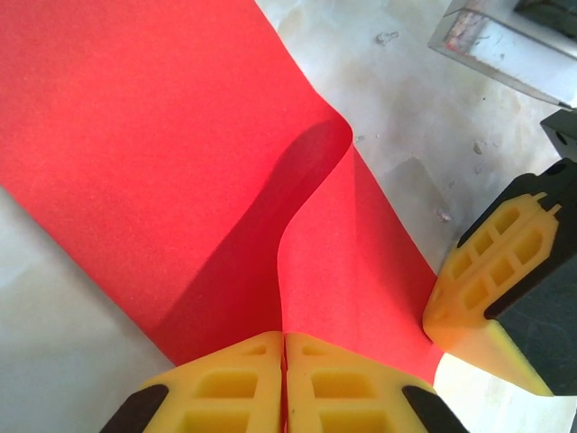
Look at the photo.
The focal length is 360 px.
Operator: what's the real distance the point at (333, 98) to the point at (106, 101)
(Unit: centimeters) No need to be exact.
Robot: Approximately 8 centimeters
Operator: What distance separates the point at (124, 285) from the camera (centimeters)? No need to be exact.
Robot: Approximately 9 centimeters
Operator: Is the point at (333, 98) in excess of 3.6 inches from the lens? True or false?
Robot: True
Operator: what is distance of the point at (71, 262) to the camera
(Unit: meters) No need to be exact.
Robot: Approximately 0.09 meters
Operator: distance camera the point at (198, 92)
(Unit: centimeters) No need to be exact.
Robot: Approximately 11 centimeters
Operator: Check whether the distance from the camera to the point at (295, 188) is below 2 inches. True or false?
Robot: False
